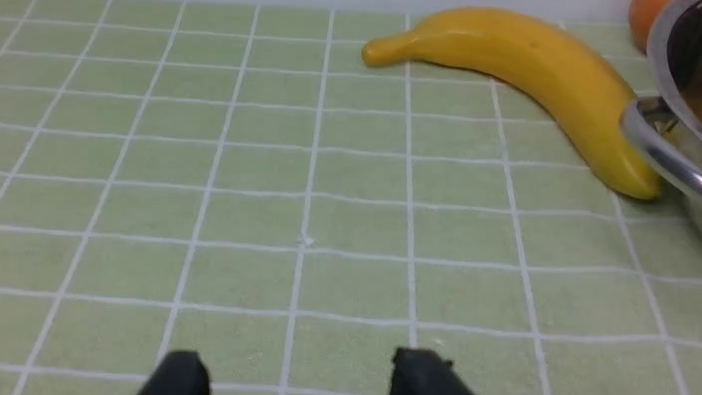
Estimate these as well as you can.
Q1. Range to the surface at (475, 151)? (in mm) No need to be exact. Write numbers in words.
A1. four hundred thirty-seven millimetres

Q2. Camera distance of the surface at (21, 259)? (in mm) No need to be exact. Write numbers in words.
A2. three hundred fifty-eight millimetres

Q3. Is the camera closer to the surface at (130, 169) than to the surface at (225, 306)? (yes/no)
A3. no

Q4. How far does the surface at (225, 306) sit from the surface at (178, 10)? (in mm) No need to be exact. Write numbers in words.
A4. two hundred fifty-six millimetres

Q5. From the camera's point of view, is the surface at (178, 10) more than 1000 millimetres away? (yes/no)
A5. no

